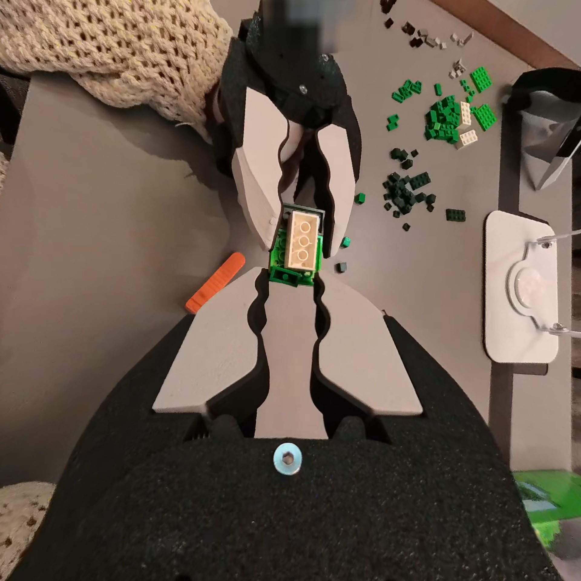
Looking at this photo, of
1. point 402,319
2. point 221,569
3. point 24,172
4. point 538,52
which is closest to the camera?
point 221,569

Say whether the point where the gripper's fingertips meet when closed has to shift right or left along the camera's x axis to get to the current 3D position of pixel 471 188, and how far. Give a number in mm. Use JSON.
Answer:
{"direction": "right", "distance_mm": 267}

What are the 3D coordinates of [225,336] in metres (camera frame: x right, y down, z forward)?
(-0.022, 0.016, 0.083)

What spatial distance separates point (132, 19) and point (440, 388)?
0.965ft

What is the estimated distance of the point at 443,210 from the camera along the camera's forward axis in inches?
13.44

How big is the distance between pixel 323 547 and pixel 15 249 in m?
0.282

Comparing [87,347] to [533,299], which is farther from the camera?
[533,299]

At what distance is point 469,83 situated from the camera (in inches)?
14.63

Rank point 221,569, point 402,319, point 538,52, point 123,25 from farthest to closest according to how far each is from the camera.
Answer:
point 538,52, point 402,319, point 123,25, point 221,569

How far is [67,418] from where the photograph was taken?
7.79 inches

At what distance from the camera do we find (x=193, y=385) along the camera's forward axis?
0.222ft

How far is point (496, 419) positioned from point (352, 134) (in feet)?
1.398

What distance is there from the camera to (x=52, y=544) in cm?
4.2

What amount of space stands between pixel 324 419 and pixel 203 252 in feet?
0.716

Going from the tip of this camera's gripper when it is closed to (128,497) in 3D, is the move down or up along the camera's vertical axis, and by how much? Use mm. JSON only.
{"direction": "down", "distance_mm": 47}

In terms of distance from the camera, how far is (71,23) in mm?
175

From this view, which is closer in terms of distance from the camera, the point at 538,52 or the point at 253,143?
the point at 253,143

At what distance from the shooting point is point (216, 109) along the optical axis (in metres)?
0.195

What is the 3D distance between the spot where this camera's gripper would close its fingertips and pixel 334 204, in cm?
5.2

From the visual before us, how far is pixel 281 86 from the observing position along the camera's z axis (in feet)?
0.481

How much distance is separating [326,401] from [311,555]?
3.6cm

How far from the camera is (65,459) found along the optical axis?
19.6 cm

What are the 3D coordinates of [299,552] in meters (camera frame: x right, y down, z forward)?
(0.001, 0.041, 0.038)

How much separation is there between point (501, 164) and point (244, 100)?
44.7 cm

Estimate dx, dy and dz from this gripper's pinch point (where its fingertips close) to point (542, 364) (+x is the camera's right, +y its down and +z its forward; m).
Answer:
(0.402, 0.128, 0.245)

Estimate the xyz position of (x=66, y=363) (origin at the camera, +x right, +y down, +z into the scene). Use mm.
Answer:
(-184, 60, 200)

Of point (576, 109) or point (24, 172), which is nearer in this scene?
point (24, 172)
